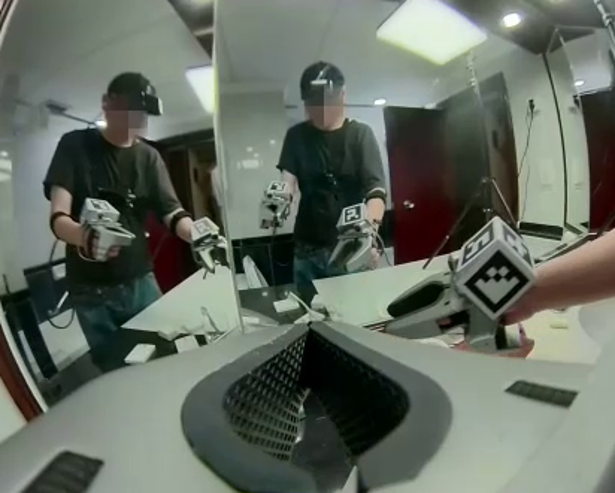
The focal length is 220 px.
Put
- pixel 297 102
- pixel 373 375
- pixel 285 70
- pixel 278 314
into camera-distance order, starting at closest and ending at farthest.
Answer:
pixel 373 375
pixel 278 314
pixel 285 70
pixel 297 102

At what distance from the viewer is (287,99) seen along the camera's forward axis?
1628mm

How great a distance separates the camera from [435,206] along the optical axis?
1.873m

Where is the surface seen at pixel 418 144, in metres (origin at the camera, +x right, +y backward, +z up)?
(0.995, -1.736, 0.879)

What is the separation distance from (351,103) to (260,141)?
39.35 inches

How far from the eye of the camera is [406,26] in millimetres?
576

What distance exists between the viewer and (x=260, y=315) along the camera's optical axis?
2.353ft

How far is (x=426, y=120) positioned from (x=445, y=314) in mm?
2117

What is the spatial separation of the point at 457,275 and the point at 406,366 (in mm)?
204

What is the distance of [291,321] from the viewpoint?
2.435 ft

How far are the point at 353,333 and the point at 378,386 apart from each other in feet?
0.105

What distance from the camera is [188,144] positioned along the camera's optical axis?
2057 millimetres

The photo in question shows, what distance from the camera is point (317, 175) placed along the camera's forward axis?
3.253ft

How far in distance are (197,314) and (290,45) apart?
1575 millimetres

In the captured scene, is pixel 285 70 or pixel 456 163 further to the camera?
pixel 456 163

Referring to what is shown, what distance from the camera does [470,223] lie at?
1.993m

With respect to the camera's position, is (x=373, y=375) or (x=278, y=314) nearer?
(x=373, y=375)

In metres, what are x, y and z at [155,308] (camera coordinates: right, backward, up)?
(-0.645, -0.864, -0.286)

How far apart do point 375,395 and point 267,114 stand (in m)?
1.956

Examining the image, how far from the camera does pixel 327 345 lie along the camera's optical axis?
3.78 inches

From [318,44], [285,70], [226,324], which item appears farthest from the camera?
[285,70]

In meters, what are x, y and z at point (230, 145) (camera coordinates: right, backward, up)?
(-0.620, -1.623, 0.795)
